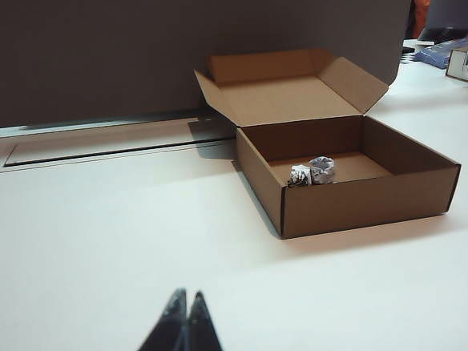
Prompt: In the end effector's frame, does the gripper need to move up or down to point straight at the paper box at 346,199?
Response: Down.

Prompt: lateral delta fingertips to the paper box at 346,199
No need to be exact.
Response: 13 cm to the right.

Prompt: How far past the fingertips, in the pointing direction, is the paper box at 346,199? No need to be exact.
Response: 25 cm.

